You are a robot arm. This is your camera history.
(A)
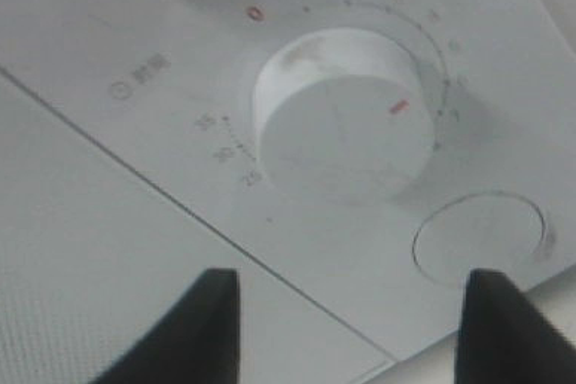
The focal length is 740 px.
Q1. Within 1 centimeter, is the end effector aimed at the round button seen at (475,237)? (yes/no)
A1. No.

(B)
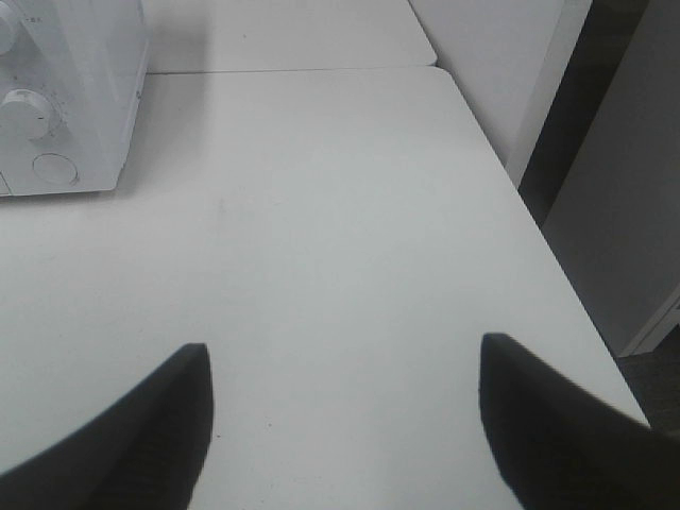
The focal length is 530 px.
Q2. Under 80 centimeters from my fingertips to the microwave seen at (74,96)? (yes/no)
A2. Yes.

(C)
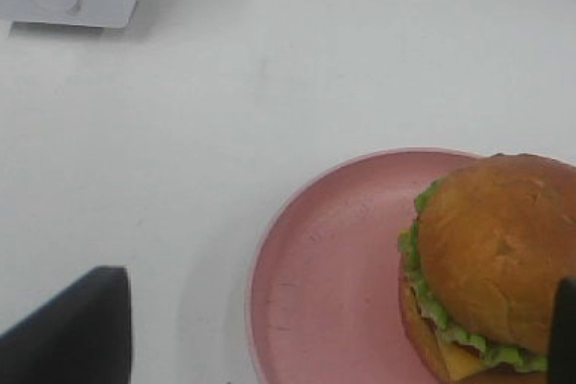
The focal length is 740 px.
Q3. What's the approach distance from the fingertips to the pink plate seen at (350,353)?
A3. In the pointing direction, the distance still to close between the jaws and the pink plate seen at (350,353) is 19.9 centimeters.

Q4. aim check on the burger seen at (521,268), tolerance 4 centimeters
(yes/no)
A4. No.

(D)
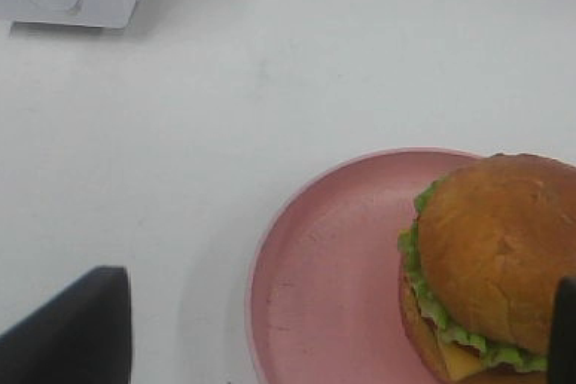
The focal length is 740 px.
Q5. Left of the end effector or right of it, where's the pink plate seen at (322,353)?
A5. To line up with the pink plate seen at (322,353), the gripper must shift left.

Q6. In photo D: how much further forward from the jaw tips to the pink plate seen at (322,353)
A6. Along the gripper's pointing direction, the pink plate seen at (322,353) lies ahead of the fingertips by 19.9 centimeters.

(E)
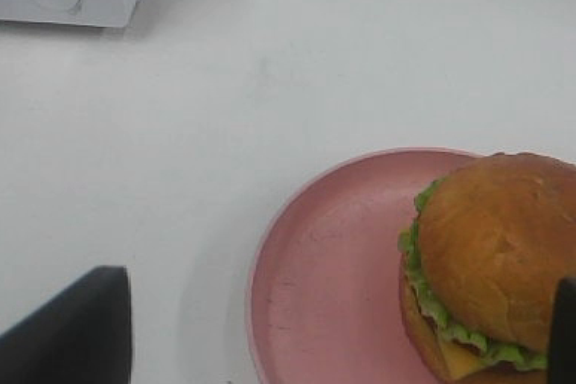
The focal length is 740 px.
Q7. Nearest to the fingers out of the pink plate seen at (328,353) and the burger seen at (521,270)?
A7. Considering the pink plate seen at (328,353) and the burger seen at (521,270), the one nearest the gripper tips turns out to be the burger.

